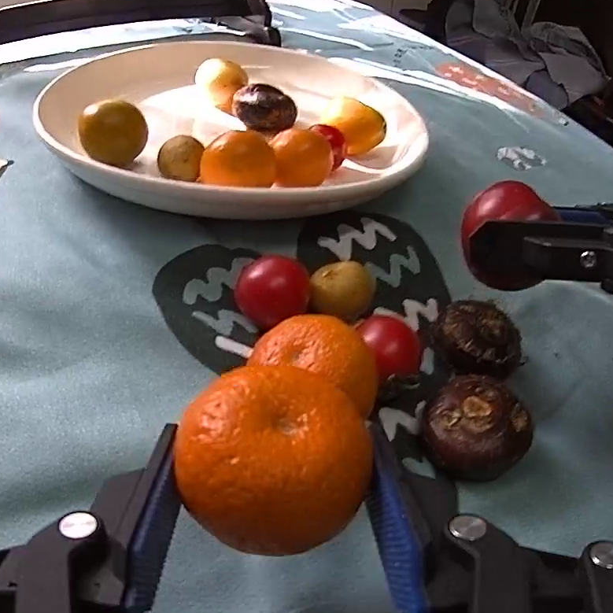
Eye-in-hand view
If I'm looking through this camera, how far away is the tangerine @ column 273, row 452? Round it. That's 9 cm.
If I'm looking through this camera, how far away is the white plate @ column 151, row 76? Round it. That's 35 cm.
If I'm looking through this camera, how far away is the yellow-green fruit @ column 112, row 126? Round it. That's 24 cm.
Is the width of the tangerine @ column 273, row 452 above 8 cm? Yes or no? No.
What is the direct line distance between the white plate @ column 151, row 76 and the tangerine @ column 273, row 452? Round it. I'd say 35 cm.
